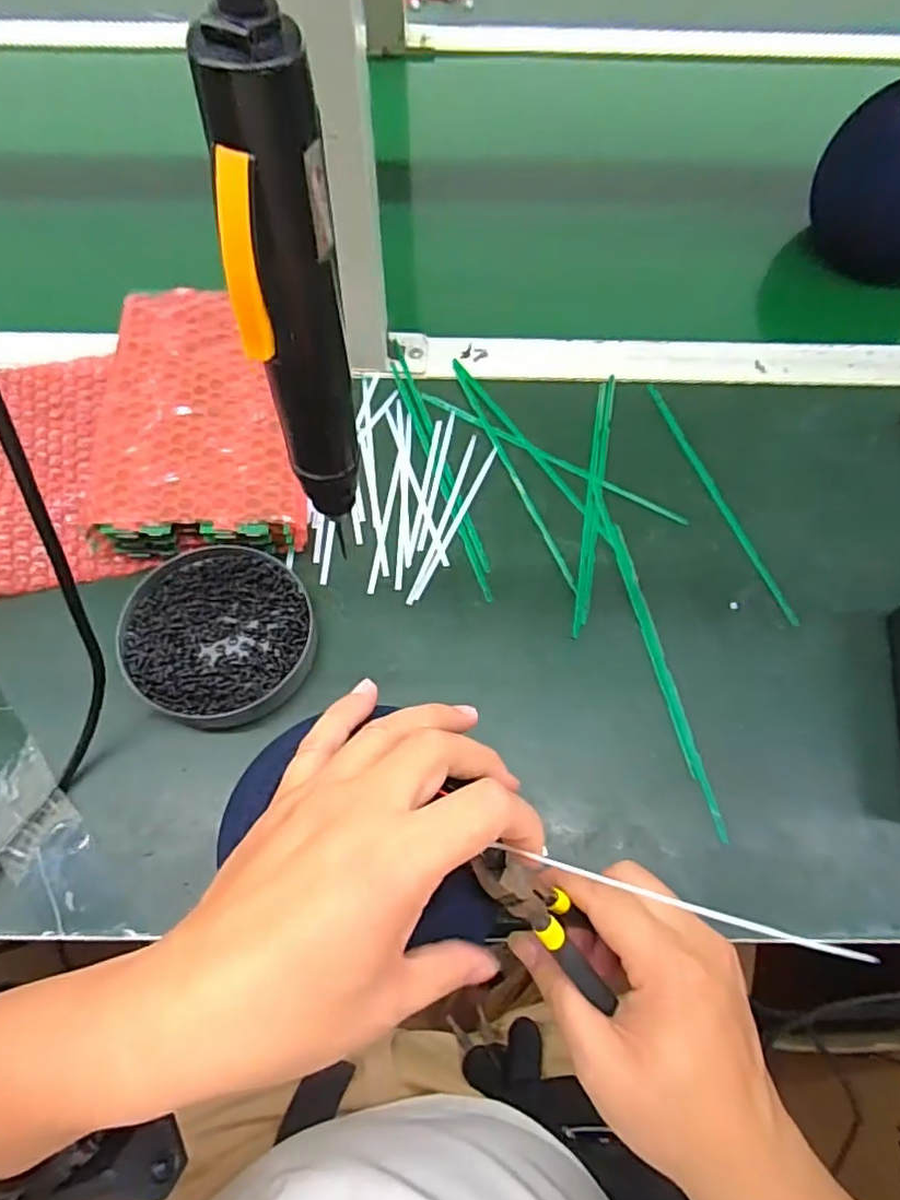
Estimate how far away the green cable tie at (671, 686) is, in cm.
40.0
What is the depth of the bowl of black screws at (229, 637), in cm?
39.5
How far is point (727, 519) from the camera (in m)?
0.447
